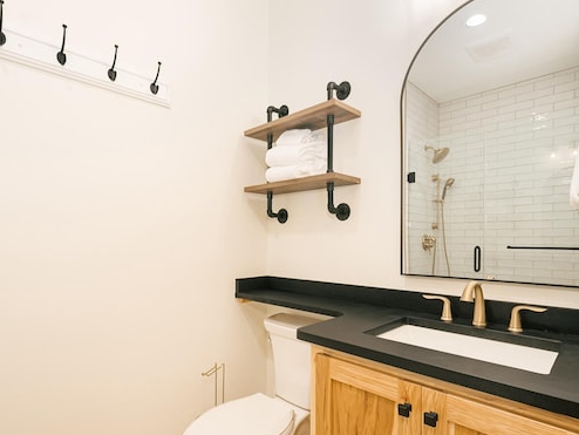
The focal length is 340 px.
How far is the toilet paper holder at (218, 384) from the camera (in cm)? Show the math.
Opposite edges: (209, 367), (225, 402)
True size ≈ 20.1 cm
Size in the image = sqrt((225 - 209)^2 + (402 - 367)^2) = 38 px
Depth = focal length * true size / size in the image = 340 * 20.1 / 38 = 179.8 cm
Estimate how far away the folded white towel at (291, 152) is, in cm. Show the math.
Opposite edges: (264, 158), (326, 151)
True size ≈ 31.1 cm
Size in the image = sqrt((326 - 264)^2 + (158 - 151)^2) = 62 px
Depth = focal length * true size / size in the image = 340 * 31.1 / 62 = 170.5 cm
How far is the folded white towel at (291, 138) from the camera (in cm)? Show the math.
Opposite edges: (275, 140), (311, 137)
True size ≈ 18.6 cm
Size in the image = sqrt((311 - 275)^2 + (140 - 137)^2) = 36 px
Depth = focal length * true size / size in the image = 340 * 18.6 / 36 = 175.7 cm
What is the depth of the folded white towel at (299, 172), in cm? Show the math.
Opposite edges: (264, 176), (326, 165)
True size ≈ 31.3 cm
Size in the image = sqrt((326 - 264)^2 + (176 - 165)^2) = 63 px
Depth = focal length * true size / size in the image = 340 * 31.3 / 63 = 168.9 cm
